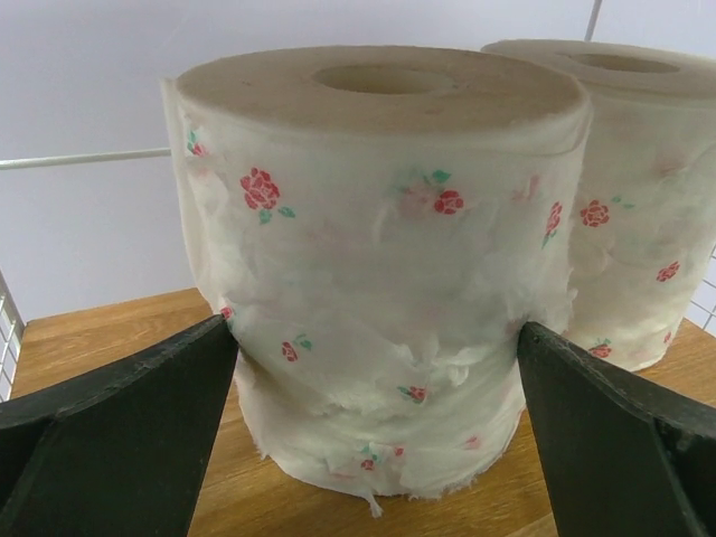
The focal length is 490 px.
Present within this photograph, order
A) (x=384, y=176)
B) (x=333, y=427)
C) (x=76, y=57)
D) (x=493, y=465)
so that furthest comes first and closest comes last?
1. (x=76, y=57)
2. (x=493, y=465)
3. (x=333, y=427)
4. (x=384, y=176)

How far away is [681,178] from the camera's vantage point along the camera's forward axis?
142mm

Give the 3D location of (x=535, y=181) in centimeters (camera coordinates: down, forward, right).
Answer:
(-1.8, 9.8, 3.7)

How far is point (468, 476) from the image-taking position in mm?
150

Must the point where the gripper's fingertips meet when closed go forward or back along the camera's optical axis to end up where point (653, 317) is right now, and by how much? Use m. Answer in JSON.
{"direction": "forward", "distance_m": 0.028}

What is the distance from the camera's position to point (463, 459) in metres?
0.141

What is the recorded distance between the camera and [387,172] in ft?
0.288

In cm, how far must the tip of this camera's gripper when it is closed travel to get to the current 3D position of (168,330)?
11.3

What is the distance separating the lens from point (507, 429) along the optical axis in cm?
15.2

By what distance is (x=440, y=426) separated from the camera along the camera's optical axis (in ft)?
0.416

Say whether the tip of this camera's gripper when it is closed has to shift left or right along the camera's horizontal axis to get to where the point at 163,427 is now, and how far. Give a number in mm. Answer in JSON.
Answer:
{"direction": "left", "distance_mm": 47}

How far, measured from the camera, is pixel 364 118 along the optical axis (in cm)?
9.4

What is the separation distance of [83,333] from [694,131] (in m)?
0.242

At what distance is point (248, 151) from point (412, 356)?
0.183 feet

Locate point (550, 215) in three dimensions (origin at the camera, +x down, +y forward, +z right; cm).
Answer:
(-1.2, 10.9, 4.5)

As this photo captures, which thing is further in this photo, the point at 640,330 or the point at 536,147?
the point at 640,330

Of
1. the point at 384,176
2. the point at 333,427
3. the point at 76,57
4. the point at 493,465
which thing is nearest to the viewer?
the point at 384,176

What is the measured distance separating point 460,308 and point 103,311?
0.187 meters

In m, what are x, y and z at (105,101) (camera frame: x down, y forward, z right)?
(-0.100, 0.299, -0.150)

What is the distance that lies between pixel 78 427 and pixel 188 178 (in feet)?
0.185

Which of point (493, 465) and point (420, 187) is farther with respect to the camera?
point (493, 465)

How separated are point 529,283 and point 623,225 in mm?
61

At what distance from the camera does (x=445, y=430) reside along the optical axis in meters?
0.129

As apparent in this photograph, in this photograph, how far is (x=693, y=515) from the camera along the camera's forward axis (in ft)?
0.196

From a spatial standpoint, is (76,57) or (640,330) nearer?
(640,330)

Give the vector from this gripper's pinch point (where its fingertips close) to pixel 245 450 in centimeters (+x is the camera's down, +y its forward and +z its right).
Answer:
(4.3, 1.6, -4.3)
